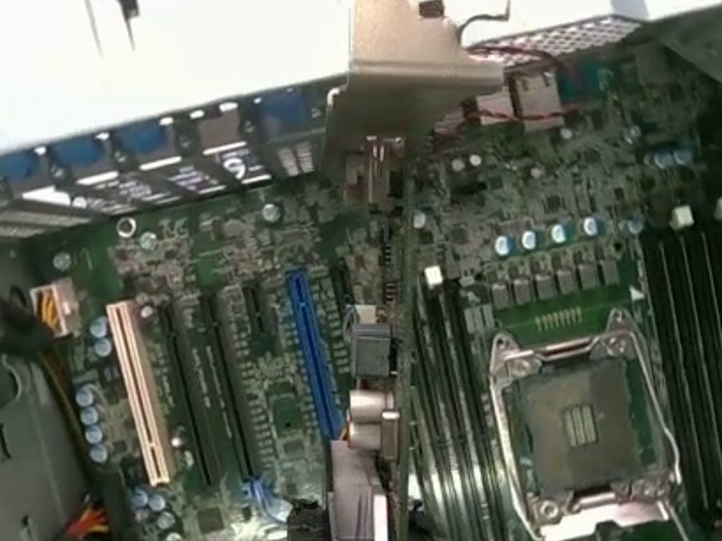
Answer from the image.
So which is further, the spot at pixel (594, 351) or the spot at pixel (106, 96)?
the spot at pixel (594, 351)
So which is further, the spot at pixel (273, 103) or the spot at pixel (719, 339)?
the spot at pixel (719, 339)
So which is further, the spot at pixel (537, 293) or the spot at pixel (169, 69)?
the spot at pixel (537, 293)
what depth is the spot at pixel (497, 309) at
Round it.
0.33 m
